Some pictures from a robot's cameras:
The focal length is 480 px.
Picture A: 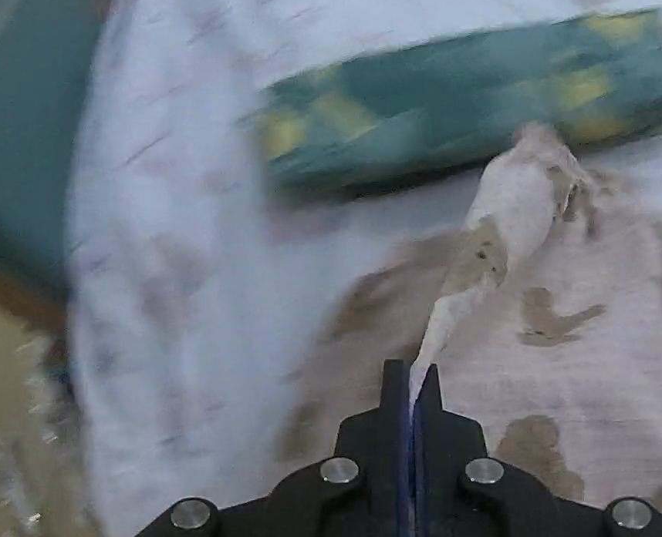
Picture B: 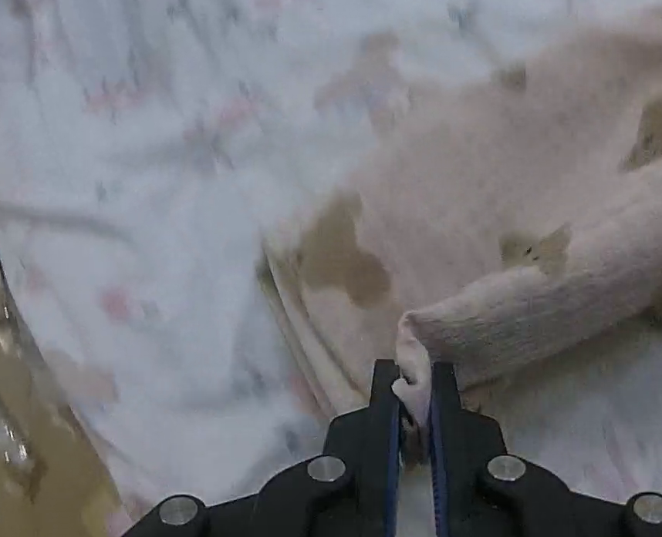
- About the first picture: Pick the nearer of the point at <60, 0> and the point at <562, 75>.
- The point at <562, 75>.
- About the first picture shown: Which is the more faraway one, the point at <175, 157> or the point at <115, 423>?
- The point at <175, 157>.
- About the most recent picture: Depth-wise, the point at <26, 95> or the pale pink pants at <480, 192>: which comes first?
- The pale pink pants at <480, 192>.
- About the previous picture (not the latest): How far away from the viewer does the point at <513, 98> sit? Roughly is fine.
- About 0.27 metres.
